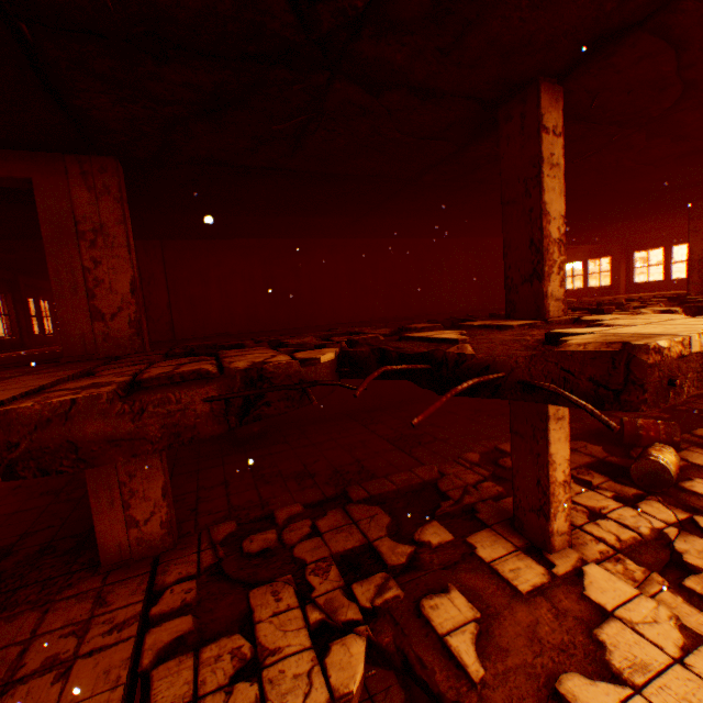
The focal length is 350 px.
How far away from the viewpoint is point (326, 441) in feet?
30.6

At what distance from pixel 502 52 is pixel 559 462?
460 centimetres

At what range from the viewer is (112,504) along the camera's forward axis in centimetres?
499

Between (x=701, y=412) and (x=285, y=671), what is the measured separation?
11553mm

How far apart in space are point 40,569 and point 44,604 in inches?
37.7

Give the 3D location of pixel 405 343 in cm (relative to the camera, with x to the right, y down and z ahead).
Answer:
(50, -8, 322)

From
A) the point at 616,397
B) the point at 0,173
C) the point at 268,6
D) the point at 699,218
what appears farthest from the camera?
the point at 699,218

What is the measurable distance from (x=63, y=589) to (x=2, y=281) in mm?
11501

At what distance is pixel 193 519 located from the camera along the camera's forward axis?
6.12 metres

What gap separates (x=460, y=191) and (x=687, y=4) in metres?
4.51

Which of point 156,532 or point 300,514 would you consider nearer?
point 156,532

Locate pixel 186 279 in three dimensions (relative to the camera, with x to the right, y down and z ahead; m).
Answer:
(-4.53, -1.97, 9.63)

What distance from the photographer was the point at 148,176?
5.38 meters

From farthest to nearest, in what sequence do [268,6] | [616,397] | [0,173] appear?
1. [0,173]
2. [268,6]
3. [616,397]

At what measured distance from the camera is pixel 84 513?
262 inches

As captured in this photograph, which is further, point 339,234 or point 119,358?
point 339,234

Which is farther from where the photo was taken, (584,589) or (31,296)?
(31,296)

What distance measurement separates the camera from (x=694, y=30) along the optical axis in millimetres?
3260

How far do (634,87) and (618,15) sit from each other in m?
1.38

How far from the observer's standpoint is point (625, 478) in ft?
20.0

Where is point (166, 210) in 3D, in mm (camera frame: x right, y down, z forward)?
(-3686, -2811, 7000)

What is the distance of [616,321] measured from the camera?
2984 millimetres

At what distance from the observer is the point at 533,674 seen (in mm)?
3137
